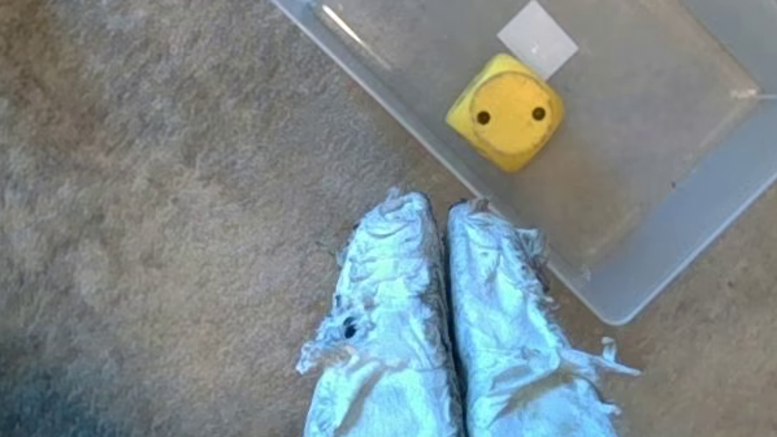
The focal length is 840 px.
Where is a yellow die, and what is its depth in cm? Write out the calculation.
Pixel: (504, 113)
Opposite edges: (475, 149), (539, 79)
Span in pixels = √((539 - 475)² + (149 - 79)²) = 95 px
Real span ≈ 5.1 cm
Distance from the camera = focal length · real span / span in pixels = 840 · 5.1 / 95 = 45.1 cm
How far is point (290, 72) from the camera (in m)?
0.504
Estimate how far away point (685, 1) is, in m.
0.488
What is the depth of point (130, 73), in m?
0.505
